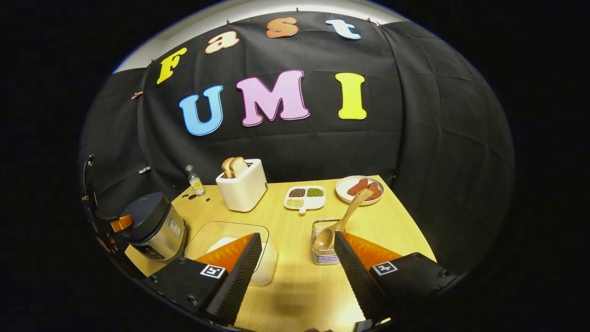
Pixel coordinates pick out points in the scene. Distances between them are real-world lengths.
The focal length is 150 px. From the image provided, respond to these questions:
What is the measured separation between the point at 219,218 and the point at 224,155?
42.4cm

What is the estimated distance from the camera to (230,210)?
0.553m

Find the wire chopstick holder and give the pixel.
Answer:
(322, 251)

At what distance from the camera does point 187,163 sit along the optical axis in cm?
76.3

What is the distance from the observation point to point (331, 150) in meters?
0.788

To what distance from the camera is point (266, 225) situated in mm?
461

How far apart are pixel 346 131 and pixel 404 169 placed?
494mm

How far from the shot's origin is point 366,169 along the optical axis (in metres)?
0.851

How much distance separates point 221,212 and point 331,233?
461 millimetres

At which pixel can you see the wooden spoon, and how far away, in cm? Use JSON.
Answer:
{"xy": [342, 221], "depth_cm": 29.6}

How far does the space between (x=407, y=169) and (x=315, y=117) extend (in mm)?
689

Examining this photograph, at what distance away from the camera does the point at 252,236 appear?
0.130 meters

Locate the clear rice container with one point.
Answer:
(226, 237)

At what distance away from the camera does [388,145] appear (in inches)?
31.18

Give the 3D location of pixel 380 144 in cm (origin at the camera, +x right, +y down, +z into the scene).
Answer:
(51.6, -17.6, 78.6)

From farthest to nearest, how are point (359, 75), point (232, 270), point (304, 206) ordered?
point (359, 75) → point (304, 206) → point (232, 270)

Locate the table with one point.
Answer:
(299, 295)

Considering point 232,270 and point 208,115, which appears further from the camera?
point 208,115

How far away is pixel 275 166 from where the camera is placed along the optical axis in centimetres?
81.3

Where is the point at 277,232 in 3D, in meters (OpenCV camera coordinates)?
(-0.059, 0.225, 0.423)

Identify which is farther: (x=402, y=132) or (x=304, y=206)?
(x=402, y=132)
